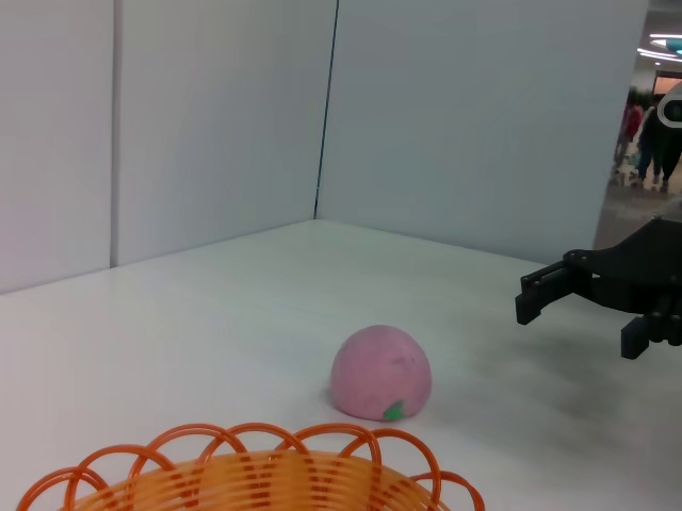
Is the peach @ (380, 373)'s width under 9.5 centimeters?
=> Yes
